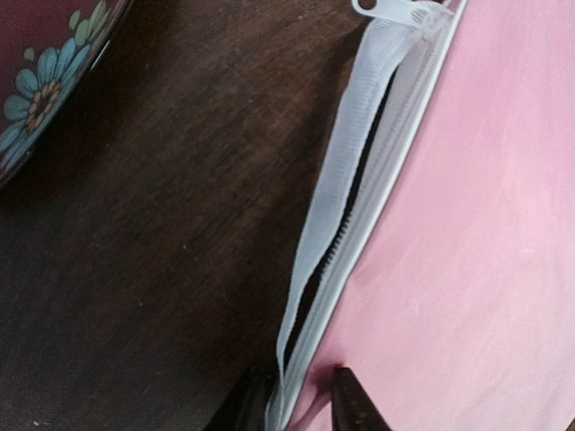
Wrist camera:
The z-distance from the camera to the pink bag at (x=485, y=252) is 97 millimeters.
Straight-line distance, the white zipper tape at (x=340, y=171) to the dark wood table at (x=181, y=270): 57 millimeters.
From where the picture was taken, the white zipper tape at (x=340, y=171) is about 80 millimeters away.
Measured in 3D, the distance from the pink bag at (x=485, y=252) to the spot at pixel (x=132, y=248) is 123 millimeters.
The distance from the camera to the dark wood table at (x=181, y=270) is 89 millimeters.
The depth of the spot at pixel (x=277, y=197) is 91 millimeters.
